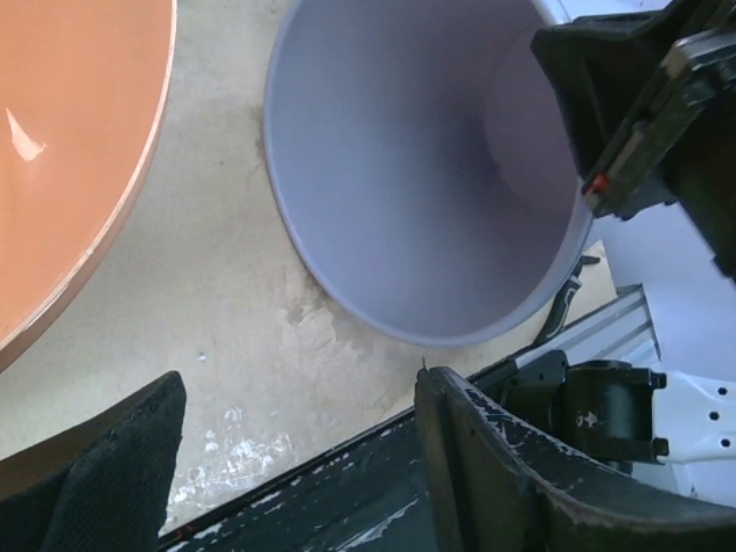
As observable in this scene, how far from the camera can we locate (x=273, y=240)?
1.419ft

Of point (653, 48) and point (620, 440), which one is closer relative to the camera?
point (653, 48)

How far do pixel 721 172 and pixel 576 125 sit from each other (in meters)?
0.083

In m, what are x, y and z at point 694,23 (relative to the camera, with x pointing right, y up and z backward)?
(0.096, 0.075, -0.176)

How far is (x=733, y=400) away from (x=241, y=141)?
0.392 meters

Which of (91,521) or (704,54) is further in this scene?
(704,54)

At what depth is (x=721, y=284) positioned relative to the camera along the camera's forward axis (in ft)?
2.195

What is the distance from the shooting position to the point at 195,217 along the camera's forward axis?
39.8 cm

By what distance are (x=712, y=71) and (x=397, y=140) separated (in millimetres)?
269

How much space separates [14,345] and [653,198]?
213 millimetres

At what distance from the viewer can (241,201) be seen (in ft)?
1.385

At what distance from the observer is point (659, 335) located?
29.11 inches

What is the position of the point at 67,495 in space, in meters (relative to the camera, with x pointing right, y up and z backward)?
(-0.041, -0.030, -0.077)

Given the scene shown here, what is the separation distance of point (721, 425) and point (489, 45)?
0.980ft

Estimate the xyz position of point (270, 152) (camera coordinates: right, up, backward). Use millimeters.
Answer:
(-71, 88, -416)

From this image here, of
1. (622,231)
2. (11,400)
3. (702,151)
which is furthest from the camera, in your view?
(622,231)

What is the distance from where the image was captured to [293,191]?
0.427 meters

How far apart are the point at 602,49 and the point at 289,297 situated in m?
0.272

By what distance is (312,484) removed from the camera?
1.369 ft

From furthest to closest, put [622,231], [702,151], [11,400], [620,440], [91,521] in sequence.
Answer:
[622,231]
[620,440]
[11,400]
[702,151]
[91,521]

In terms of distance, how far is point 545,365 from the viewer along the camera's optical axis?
589 mm

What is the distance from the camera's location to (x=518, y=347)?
1.930ft

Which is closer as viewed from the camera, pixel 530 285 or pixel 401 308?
pixel 530 285
